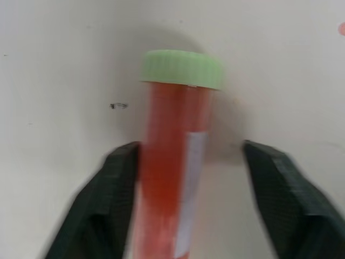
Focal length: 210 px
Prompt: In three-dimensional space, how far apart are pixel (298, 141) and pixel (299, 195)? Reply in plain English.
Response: They're about 4.6 centimetres apart.

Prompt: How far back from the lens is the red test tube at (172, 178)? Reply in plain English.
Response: Approximately 9.0 centimetres.

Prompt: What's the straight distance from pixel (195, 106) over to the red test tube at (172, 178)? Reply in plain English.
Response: Around 3.2 centimetres, point to point.

